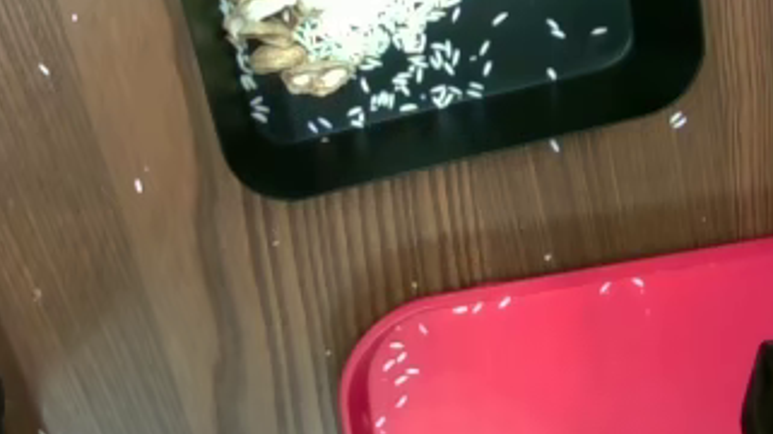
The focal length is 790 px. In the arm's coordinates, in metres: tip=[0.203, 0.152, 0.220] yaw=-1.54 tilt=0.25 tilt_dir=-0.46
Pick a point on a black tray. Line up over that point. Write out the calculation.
Black tray: pixel (292, 165)
Spot straight below the gripper: (303, 56)
Error right in the picture ≈ -0.005 m
Error up in the picture ≈ -0.045 m
Picture right, in the arm's axes = (cos(yaw), sin(yaw)) = (cos(-1.54), sin(-1.54)) = (0.031, -1.000)
Picture up, in the arm's axes = (-sin(yaw), cos(yaw)) = (1.000, 0.031)
Move = error right × picture right + error up × picture up = -0.005 × (0.031, -1.000) + (-0.045) × (1.000, 0.031) = (-0.045, 0.004) m
Target = tip + move = (0.203, 0.152) + (-0.045, 0.004) = (0.158, 0.156) m
Length of the move = √((-0.045)² + 0.004²) = 0.045 m
Lined up already (within 0.02 m)? 0.045 ≥ 0.02, so no
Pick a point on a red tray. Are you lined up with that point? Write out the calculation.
Red tray: pixel (545, 391)
Spot straight below the gripper: (303, 56)
Error right in the picture ≈ 0.115 m
Error up in the picture ≈ -0.168 m
Picture right, in the arm's axes = (cos(yaw), sin(yaw)) = (cos(-1.54), sin(-1.54)) = (0.031, -1.000)
Picture up, in the arm's axes = (-sin(yaw), cos(yaw)) = (1.000, 0.031)
Move = error right × picture right + error up × picture up = 0.115 × (0.031, -1.000) + (-0.168) × (1.000, 0.031) = (-0.164, -0.120) m
Target = tip + move = (0.203, 0.152) + (-0.164, -0.120) = (0.039, 0.032) m
Length of the move = √((-0.164)² + (-0.120)²) = 0.203 m
Lined up (within 0.02 m)? 0.203 ≥ 0.02, so no
